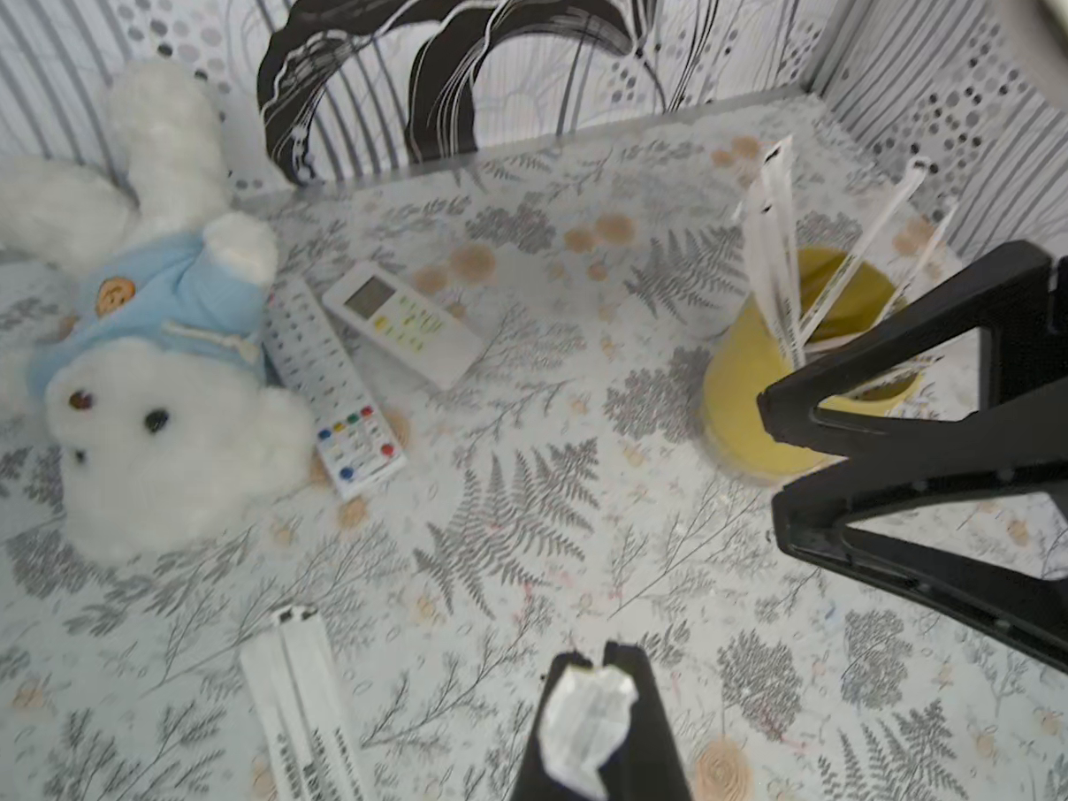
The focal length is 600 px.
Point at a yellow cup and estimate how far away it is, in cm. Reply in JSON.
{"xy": [748, 363], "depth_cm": 39.3}
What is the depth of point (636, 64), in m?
0.663
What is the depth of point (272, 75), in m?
0.494
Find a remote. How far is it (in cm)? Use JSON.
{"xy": [377, 304], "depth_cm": 48.7}
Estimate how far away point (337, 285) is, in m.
0.490
